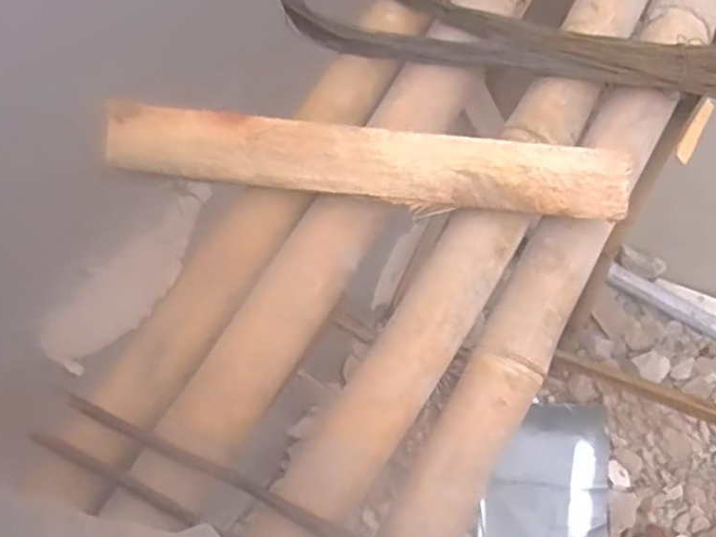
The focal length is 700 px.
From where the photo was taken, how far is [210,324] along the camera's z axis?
57.7 cm

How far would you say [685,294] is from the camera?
2353 mm

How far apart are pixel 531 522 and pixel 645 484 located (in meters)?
0.398

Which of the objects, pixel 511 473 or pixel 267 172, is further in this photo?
pixel 511 473

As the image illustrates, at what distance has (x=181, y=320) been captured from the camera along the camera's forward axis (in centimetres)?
57.4

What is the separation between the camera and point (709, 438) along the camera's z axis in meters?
2.147

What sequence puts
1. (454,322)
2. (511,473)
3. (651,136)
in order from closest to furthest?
1. (454,322)
2. (651,136)
3. (511,473)

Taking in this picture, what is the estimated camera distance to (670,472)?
2152 mm

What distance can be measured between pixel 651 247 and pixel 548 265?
75.65 inches

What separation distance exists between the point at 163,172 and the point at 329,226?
140 millimetres

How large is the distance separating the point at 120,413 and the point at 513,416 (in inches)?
12.03

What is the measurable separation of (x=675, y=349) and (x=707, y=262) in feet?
1.012

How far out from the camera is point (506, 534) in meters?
2.135

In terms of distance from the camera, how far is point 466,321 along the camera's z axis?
53.9cm

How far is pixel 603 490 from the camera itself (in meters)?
2.128

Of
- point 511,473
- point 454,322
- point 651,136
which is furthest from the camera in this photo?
point 511,473

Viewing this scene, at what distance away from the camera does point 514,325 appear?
1.797 ft

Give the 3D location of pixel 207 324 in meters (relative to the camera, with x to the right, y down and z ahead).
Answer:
(-0.122, 0.047, 0.577)

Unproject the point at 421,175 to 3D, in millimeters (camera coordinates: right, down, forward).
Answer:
(50, -72, 545)

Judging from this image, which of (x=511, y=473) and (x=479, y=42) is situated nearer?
(x=479, y=42)

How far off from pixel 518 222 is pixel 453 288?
3.14 inches

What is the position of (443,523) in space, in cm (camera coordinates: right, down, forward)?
(6.4, 19.1, 50.9)

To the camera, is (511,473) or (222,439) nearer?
(222,439)
